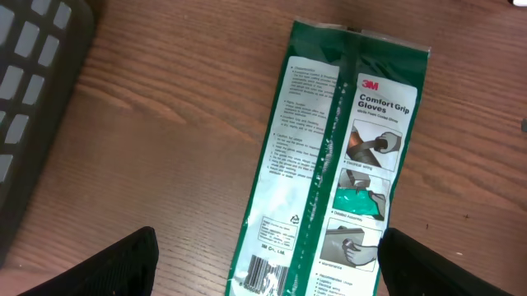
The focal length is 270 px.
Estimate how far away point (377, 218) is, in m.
0.245
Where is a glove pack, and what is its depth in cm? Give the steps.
Location: (346, 123)
Opposite edges: (260, 155), (394, 186)
Size in the image = sqrt((394 - 260)^2 + (186 - 155)^2) = 138 px
Physical size: about 12.9 cm
Distance from the camera = focal length * physical size / size in the image = 270 * 12.9 / 138 = 25.2 cm
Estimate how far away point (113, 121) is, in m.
0.278
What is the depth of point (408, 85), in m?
0.258
